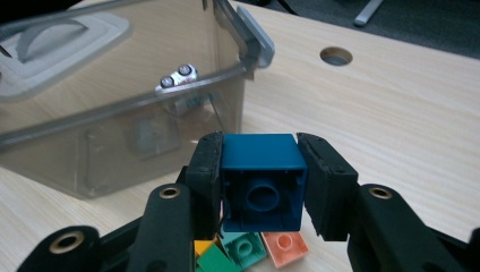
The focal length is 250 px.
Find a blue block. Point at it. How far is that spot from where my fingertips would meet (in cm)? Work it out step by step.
Where the fingertips would meet: at (258, 150), depth ≈ 11.2 cm
Blue block: at (264, 164), depth ≈ 8.7 cm
Forward = object depth − fingertip depth = 8.7 − 11.2 = -2.5 cm
Right of the fingertips ≈ 0.0 cm
Down from the fingertips ≈ 0.4 cm
Straight-line distance = √(forward² + right² + down²) = √((-2.5)² + 0.0² + 0.4²) = 2.5 cm
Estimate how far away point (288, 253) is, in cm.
20.4
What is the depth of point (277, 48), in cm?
40.4
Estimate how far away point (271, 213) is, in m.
0.10
